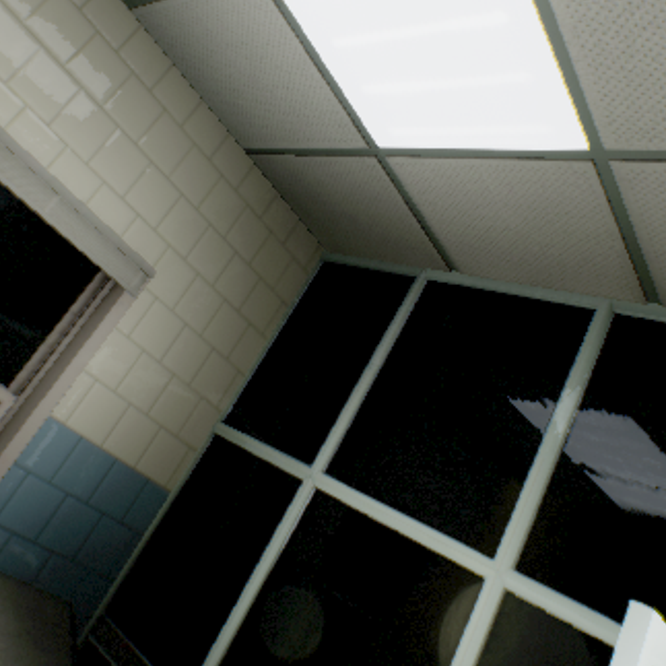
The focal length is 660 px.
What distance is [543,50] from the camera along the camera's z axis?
1980 mm

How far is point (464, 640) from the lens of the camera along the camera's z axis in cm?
265

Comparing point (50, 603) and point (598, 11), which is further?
point (50, 603)

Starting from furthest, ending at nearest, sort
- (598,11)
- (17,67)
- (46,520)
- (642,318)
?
(46,520) → (642,318) → (17,67) → (598,11)

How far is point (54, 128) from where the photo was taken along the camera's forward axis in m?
2.82

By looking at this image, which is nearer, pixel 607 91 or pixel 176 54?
pixel 607 91

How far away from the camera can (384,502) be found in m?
3.13

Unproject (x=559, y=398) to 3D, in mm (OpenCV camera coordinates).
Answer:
(953, 250, 2931)

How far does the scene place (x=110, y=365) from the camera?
131 inches

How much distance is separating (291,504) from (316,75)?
6.59 ft

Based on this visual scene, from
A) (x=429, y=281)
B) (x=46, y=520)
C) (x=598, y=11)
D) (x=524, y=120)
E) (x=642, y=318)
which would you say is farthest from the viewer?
(x=429, y=281)

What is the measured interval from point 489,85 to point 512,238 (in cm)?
93

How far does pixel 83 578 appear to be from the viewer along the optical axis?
350 centimetres

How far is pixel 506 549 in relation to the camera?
2.73 meters

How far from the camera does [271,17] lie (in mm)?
2460

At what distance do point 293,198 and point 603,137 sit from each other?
1.98 metres

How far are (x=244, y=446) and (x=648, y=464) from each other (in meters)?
1.96

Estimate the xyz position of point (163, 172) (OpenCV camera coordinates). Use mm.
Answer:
(-875, -841, 3277)

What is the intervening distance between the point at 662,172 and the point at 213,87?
2.07 meters

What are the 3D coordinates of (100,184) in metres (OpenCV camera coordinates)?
(-1.12, -0.72, 3.05)

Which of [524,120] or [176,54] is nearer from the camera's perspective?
[524,120]

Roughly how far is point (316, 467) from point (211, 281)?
1.14 m

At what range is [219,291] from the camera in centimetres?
371
